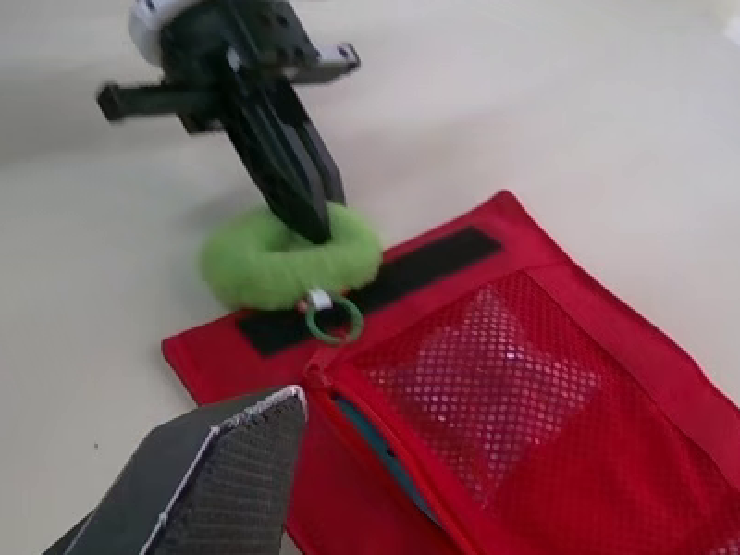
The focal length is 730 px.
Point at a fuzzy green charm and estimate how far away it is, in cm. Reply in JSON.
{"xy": [256, 263], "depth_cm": 30.2}
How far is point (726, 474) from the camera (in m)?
0.299
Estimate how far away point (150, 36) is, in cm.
30.8
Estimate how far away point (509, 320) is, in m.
0.324
